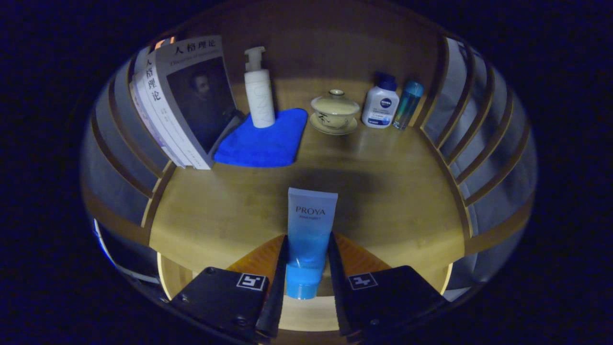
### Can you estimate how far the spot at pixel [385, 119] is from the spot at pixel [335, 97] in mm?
109 mm

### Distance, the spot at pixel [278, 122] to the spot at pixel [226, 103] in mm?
126 mm

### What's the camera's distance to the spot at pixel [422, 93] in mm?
204 mm

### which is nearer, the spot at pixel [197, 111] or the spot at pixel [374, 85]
the spot at pixel [197, 111]

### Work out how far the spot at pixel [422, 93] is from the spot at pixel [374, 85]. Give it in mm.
111 mm

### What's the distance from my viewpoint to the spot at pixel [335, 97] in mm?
212 mm

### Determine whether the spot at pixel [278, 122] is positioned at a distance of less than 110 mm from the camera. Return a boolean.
false

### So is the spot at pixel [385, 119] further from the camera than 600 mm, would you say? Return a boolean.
false

